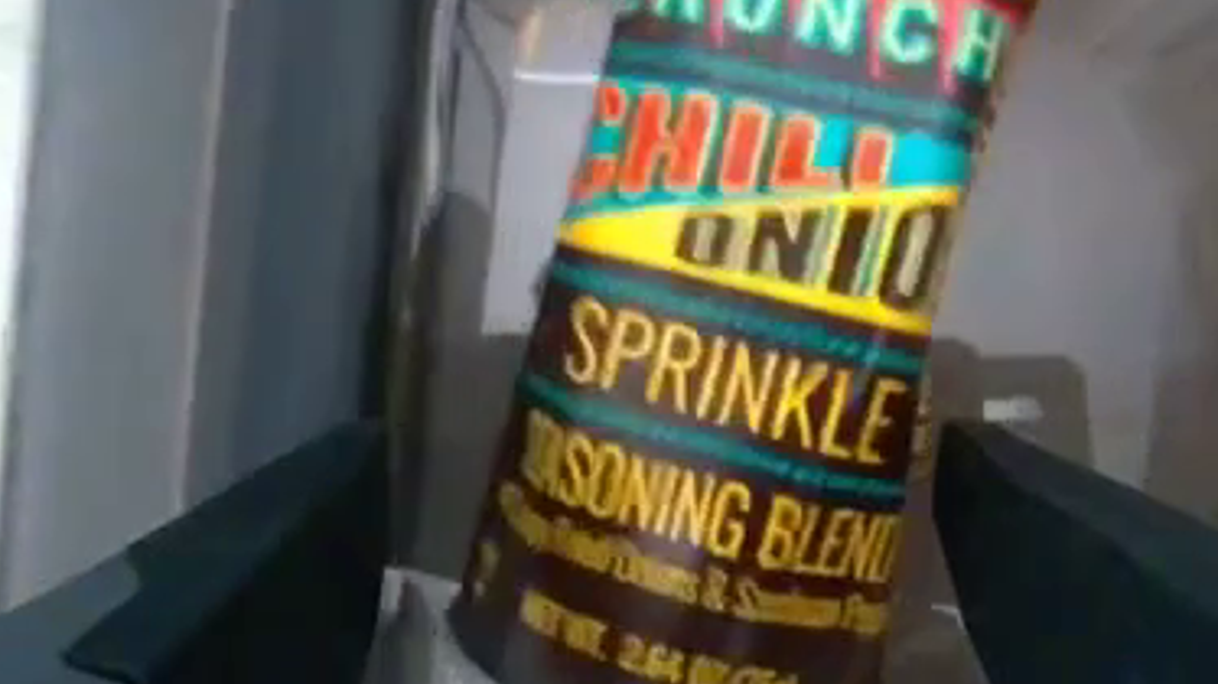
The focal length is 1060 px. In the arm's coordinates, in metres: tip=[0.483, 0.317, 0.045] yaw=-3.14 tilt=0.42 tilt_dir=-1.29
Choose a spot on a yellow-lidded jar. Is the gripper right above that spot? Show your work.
Yellow-lidded jar: pixel (779, 255)
Where the gripper would land: (672, 478)
Gap right in the picture ≈ 0.010 m
Gap up in the picture ≈ 0.021 m
Picture right, in the arm's axes = (cos(yaw), sin(yaw)) = (cos(-3.14), sin(-3.14)) = (-1.000, -0.002)
Picture up, in the arm's axes = (-sin(yaw), cos(yaw)) = (0.002, -1.000)
Move = gap right × picture right + gap up × picture up = 0.010 × (-1.000, -0.002) + 0.021 × (0.002, -1.000) = (-0.010, -0.021) m
Goal = tip + move = (0.483, 0.317) + (-0.010, -0.021) = (0.473, 0.296) m
Distance to move = √((-0.010)² + (-0.021)²) = 0.023 m
Lined up (within 0.02 m)? 0.023 ≥ 0.02, so no
